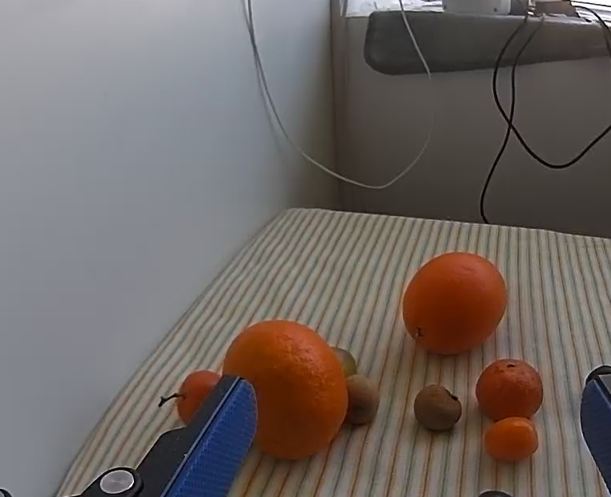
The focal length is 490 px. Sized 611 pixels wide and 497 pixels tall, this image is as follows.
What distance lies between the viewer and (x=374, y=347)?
1.094 ft

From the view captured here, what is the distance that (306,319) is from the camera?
0.369 metres

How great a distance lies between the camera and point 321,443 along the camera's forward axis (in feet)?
0.806

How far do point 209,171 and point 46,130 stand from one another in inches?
6.99

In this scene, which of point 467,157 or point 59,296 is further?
point 467,157

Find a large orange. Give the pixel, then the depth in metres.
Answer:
[289,387], 0.236 metres

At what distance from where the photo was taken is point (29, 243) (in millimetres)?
245

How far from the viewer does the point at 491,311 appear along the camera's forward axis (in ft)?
0.981

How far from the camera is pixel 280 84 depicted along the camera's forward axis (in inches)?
19.96

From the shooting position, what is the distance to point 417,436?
0.259m

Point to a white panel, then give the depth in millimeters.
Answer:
[30,102], 231 millimeters

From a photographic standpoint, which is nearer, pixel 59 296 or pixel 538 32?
pixel 59 296

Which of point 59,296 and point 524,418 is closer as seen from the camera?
point 524,418

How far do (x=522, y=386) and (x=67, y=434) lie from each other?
11.00 inches

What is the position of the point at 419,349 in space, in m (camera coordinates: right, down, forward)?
(0.077, 0.070, 0.325)

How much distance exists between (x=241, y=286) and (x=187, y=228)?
0.069 meters

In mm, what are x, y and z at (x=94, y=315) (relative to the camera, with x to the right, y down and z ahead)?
(-139, 42, 298)

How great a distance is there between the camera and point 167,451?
0.281ft

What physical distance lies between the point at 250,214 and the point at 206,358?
176 millimetres
